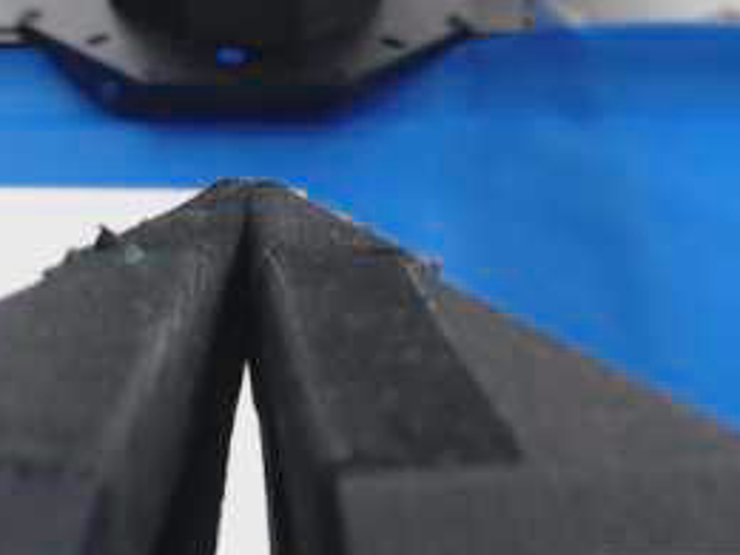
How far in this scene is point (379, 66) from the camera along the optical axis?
0.748 m

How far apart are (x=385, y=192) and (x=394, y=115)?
61 millimetres

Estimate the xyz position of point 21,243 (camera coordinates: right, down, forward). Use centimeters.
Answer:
(-12.7, -1.2, 65.4)

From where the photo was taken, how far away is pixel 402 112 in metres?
0.751

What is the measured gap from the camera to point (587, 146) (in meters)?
0.733

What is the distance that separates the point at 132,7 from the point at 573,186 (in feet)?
0.678

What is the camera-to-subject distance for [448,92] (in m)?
0.763

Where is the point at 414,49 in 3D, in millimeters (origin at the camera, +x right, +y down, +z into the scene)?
(19, -96, 762)

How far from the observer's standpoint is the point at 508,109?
2.479ft

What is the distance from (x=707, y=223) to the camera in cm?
68.5

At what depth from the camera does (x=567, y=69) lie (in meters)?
0.783

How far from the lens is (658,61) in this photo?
790 millimetres

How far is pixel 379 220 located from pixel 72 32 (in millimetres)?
172

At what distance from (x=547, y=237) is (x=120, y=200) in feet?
0.526

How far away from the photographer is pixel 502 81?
0.774m

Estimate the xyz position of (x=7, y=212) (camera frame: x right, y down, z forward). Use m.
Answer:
(-0.136, -0.024, 0.670)
